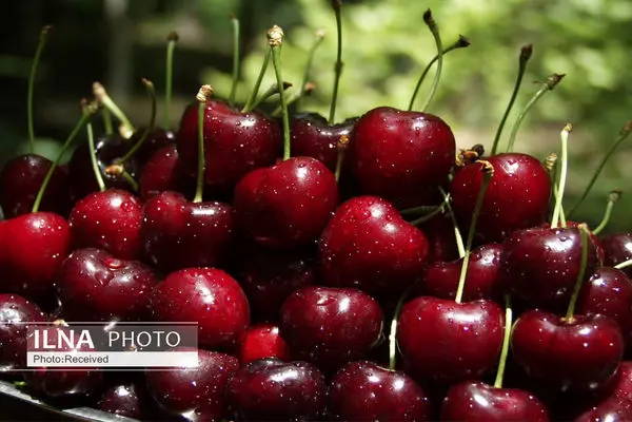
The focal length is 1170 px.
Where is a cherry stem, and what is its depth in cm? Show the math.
Pixel: (473, 226)
Edge pixels: (456, 302), (488, 161)
Span in pixels = sqrt((488 - 456)^2 + (302 - 161)^2) = 145 px
True span ≈ 3.4 cm
Depth = focal length * true span / span in pixels = 1170 * 3.4 / 145 = 27.4 cm
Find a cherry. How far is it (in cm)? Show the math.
Pixel: (568, 348)
Edge pixels: (511, 341), (620, 357)
Span in pixels = sqrt((620 - 511)^2 + (357 - 341)^2) = 110 px
True span ≈ 2.5 cm
Depth = focal length * true span / span in pixels = 1170 * 2.5 / 110 = 26.6 cm
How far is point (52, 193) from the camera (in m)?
0.341
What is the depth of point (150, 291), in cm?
30.1
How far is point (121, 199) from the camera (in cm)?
31.7
